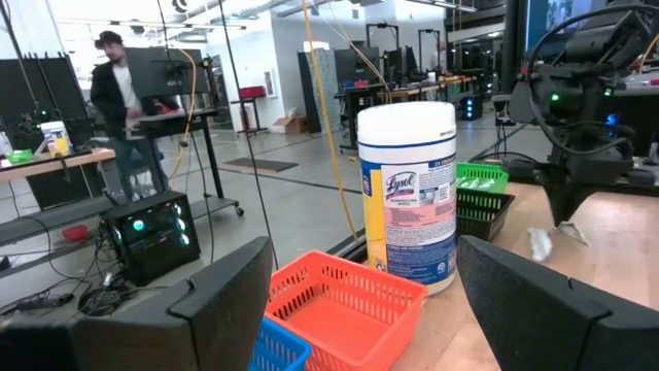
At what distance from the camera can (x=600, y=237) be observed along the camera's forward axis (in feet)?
1.57

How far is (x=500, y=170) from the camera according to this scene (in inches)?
23.92

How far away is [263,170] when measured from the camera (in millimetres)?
4018

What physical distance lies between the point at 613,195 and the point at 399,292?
541 mm

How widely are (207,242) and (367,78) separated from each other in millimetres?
3316

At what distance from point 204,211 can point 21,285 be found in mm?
1158

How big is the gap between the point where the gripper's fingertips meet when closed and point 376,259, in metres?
0.29

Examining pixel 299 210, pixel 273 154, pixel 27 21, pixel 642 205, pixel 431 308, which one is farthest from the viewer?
pixel 273 154

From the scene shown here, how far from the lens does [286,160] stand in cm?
431.0

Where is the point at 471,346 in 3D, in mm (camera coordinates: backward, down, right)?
(-314, 149, 132)

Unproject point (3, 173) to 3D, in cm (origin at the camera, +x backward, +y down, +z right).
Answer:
(-152.9, -7.1, -152.2)

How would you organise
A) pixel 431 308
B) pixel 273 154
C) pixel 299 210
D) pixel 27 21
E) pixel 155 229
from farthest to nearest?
pixel 273 154, pixel 27 21, pixel 299 210, pixel 155 229, pixel 431 308

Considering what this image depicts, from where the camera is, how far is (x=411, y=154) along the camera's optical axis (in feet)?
1.06

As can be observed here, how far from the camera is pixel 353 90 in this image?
4129mm

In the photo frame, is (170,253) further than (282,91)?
No

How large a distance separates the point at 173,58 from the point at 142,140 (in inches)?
33.33

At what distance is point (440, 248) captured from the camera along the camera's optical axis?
36.7 centimetres

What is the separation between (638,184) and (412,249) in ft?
1.85

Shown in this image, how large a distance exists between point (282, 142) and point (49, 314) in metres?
3.92

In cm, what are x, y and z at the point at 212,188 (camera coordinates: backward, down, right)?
(-319.6, -0.9, -114.9)

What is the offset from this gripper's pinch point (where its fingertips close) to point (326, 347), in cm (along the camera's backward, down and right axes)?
(-14.9, 10.4, -1.4)

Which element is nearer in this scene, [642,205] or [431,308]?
[431,308]

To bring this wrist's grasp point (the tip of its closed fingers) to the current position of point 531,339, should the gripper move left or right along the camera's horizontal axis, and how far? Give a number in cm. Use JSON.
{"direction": "right", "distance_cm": 3.3}

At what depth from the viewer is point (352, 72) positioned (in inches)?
186.25

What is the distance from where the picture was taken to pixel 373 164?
0.34 metres

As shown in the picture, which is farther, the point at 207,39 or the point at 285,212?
the point at 207,39

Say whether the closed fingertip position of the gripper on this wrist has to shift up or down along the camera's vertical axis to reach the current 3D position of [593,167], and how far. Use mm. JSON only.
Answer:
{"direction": "up", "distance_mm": 45}
